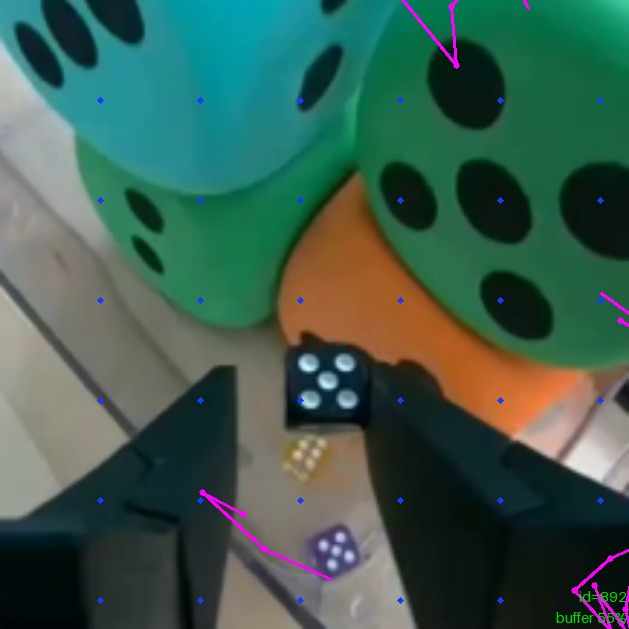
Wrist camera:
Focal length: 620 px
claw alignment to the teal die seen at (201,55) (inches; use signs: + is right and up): -1, +2
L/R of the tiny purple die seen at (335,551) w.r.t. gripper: right
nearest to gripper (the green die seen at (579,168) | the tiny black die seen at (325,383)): tiny black die
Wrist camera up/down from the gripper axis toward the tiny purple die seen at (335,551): down
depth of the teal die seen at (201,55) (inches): 4
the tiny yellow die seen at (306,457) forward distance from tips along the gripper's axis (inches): 3
